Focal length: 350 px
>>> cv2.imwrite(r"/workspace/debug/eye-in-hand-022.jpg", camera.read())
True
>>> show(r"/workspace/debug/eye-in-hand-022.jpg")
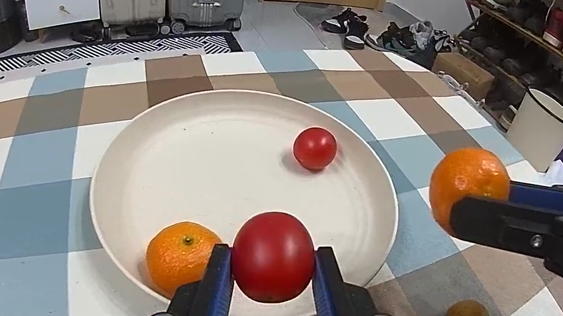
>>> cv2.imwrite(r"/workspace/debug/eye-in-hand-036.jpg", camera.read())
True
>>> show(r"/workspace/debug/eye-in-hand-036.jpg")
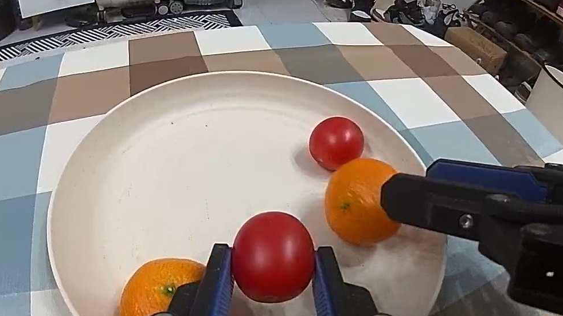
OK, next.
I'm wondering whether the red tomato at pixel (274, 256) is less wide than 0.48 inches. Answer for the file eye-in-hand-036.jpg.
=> no
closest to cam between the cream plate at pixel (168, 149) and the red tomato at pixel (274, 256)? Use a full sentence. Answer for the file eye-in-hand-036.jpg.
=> From the camera's viewpoint, the closer of the cream plate at pixel (168, 149) and the red tomato at pixel (274, 256) is the red tomato.
